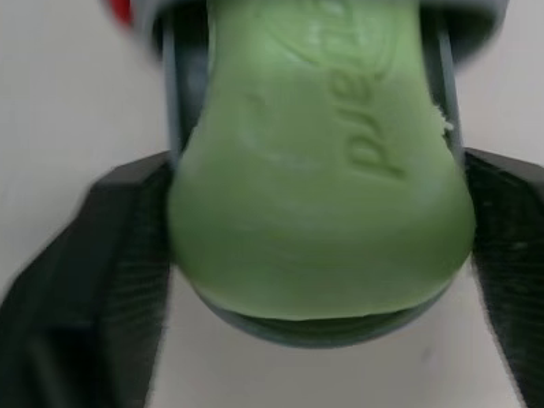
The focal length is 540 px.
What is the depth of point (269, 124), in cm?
7.8
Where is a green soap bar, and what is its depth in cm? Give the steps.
Pixel: (321, 202)
Edges: (182, 156), (451, 156)
Span in the image = 451 - 182 = 269 px
Actual span ≈ 4.1 cm
Depth = focal length · actual span / span in the image = 540 · 4.1 / 269 = 8.2 cm
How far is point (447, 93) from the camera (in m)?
0.093
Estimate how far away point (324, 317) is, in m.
0.078
